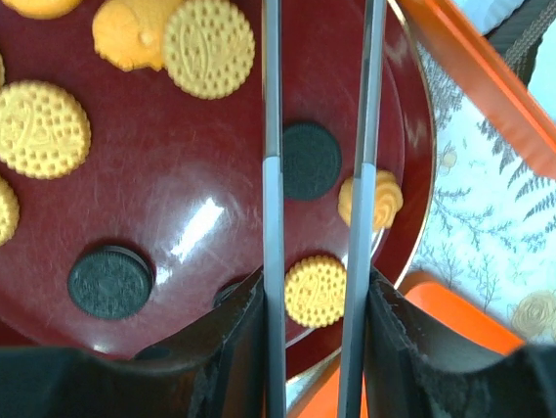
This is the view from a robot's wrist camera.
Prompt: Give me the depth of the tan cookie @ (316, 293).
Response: 27.3 centimeters.

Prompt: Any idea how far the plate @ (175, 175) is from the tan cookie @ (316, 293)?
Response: 11.3 centimeters.

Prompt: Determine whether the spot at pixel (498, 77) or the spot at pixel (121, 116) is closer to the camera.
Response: The spot at pixel (498, 77).

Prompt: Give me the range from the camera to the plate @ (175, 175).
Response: 25.3 centimeters.

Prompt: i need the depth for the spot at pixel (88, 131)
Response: 23.6 centimeters.

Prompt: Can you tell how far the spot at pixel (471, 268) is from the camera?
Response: 29.7 centimeters.

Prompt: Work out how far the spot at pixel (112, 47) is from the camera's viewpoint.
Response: 21.9 centimeters.

